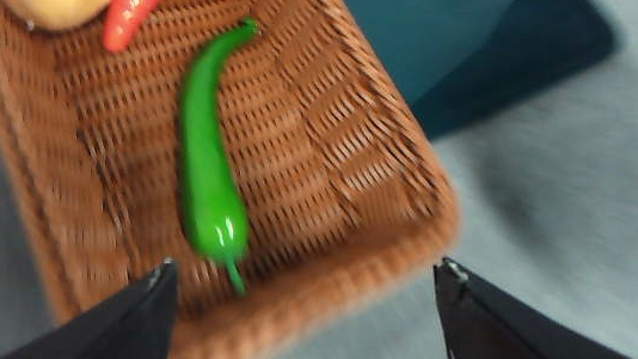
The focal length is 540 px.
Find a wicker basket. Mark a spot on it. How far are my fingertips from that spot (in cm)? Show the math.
Where the fingertips would meet: pixel (308, 278), depth ≈ 13.3 cm
Wicker basket: pixel (343, 182), depth ≈ 32.1 cm
Forward = object depth - fingertip depth = 32.1 - 13.3 = 18.8 cm
Right of the fingertips ≈ 2.1 cm
Down from the fingertips ≈ -1.8 cm
Distance = √(forward² + right² + down²) = √(18.8² + 2.1² + (-1.8)²) = 19.0 cm
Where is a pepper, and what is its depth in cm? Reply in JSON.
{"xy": [216, 224], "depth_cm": 27.1}
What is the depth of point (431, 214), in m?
0.284
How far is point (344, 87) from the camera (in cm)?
31.6
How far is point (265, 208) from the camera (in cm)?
31.1
